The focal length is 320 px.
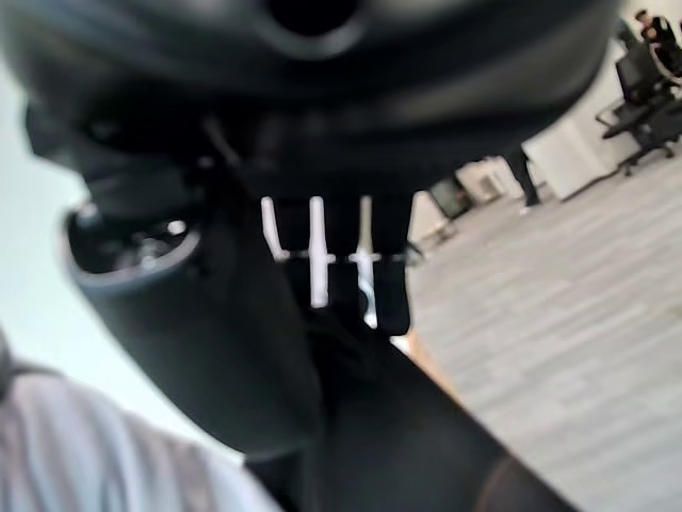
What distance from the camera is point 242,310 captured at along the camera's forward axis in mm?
66

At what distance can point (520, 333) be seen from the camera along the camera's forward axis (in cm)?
151.6

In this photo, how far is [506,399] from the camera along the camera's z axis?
1173 millimetres

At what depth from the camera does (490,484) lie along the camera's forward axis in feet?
0.300

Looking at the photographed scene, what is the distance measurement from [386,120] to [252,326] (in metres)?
0.048

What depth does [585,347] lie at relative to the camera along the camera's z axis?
45.12 inches

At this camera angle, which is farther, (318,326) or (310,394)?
(318,326)

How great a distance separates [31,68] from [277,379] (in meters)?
0.069

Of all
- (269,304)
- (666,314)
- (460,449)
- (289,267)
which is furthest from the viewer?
(666,314)

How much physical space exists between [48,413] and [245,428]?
0.118m

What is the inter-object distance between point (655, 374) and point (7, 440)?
1.253 m

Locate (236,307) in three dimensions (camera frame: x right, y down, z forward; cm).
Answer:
(-2.1, 0.8, 6.4)

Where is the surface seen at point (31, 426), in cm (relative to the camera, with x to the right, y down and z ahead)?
(-12.8, 6.6, 13.1)

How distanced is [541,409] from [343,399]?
1.207m

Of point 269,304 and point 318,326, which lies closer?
point 269,304

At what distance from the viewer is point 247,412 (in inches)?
3.00

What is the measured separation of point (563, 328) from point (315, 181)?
1.582 m

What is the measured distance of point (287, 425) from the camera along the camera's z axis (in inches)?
3.24

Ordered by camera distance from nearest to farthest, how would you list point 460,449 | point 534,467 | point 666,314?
1. point 460,449
2. point 534,467
3. point 666,314

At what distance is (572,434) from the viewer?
88.0 centimetres

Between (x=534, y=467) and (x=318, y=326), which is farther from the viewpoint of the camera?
(x=534, y=467)

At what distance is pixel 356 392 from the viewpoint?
0.101 m

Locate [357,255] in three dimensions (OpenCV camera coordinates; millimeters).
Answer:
(6, -4, 119)
